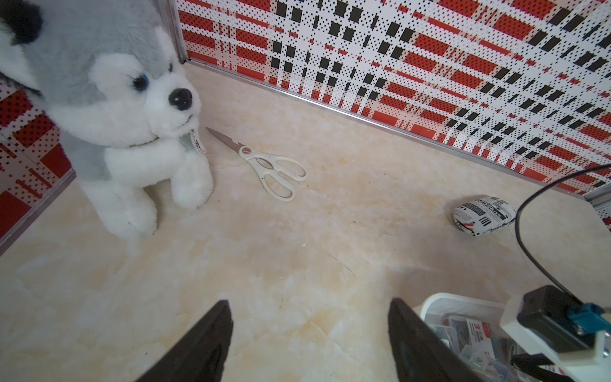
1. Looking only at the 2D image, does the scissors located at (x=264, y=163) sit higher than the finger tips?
yes
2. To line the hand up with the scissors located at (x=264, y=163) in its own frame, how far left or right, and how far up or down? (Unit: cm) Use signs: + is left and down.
(7.8, 4.5)
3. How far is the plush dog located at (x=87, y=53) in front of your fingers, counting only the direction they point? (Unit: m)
0.097
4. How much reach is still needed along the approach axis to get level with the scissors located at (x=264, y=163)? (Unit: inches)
11.5
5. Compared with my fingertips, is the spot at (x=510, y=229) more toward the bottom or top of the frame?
top
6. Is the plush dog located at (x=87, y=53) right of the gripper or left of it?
left
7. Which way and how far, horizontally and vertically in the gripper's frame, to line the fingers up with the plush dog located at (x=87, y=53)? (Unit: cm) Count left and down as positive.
(14.2, -9.8)
